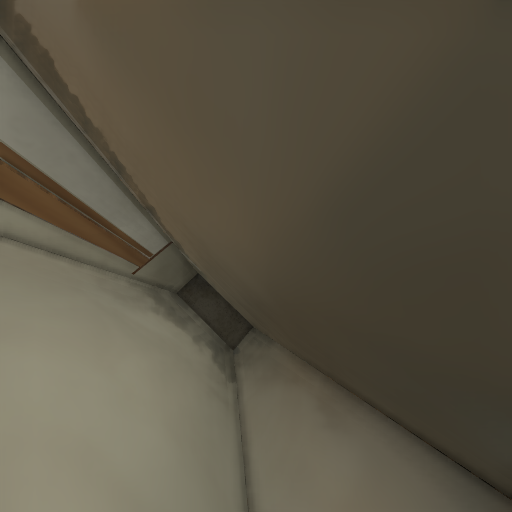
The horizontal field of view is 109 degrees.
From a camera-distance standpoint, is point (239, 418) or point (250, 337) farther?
point (250, 337)

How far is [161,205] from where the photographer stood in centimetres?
36.8

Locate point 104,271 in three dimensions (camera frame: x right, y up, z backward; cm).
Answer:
(-66.2, -6.8, -80.1)

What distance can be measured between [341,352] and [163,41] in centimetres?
27.4

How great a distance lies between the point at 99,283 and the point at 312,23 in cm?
86.7

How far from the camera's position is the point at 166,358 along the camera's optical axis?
23.92 inches

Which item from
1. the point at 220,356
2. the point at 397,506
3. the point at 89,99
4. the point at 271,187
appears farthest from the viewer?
the point at 220,356

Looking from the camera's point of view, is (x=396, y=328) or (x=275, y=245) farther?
(x=275, y=245)

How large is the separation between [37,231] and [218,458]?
0.740 metres

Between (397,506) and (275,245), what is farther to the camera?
(397,506)

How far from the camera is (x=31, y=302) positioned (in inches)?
14.11

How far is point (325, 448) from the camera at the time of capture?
333 mm

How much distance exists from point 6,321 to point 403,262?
511 millimetres

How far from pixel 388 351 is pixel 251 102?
0.529 feet

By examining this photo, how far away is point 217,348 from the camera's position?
4.411ft

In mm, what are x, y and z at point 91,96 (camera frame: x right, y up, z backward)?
(-162, 157, -180)

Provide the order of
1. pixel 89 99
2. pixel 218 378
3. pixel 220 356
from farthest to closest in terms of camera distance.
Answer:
pixel 220 356, pixel 218 378, pixel 89 99

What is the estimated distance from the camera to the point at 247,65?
5.4 centimetres

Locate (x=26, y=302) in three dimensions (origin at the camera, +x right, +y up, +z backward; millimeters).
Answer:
(-437, -89, -349)

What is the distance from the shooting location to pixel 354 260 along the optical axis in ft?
0.272

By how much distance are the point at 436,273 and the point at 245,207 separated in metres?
0.097

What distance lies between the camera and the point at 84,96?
0.647ft

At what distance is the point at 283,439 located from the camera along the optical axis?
1.412 feet
